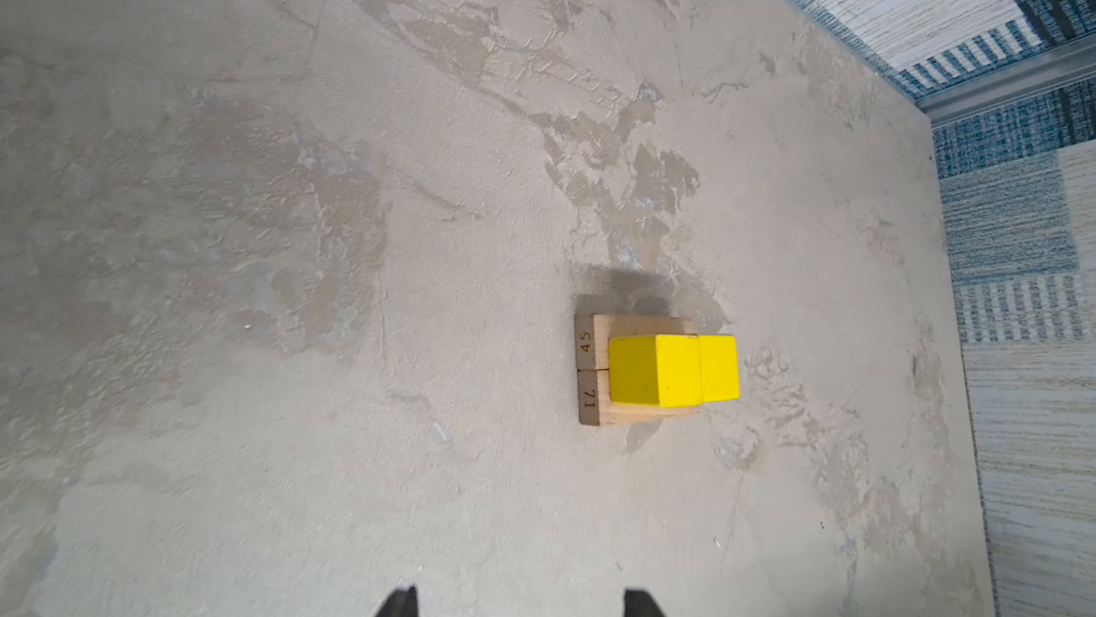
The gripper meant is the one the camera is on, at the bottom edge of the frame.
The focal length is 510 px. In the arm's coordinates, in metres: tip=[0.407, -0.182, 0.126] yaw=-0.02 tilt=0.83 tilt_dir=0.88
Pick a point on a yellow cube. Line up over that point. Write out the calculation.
Yellow cube: at (659, 360)
Going straight down, the gripper lands at: (341, 474)
Offset right in the image ≈ 0.122 m
Offset up in the image ≈ 0.037 m
Image right, in the arm's axes = (cos(yaw), sin(yaw)) = (cos(-0.02), sin(-0.02)) = (1.000, -0.020)
Image up, in the arm's axes = (-sin(yaw), cos(yaw)) = (0.020, 1.000)
Move = offset right × image right + offset up × image up = 0.122 × (1.000, -0.020) + 0.037 × (0.020, 1.000) = (0.123, 0.035) m
Goal = tip + move = (0.407, -0.182) + (0.123, 0.035) = (0.530, -0.147) m
Distance to move = √(0.123² + 0.035²) = 0.128 m
Lined up before the move (within 0.02 m)? 0.128 ≥ 0.02, so no
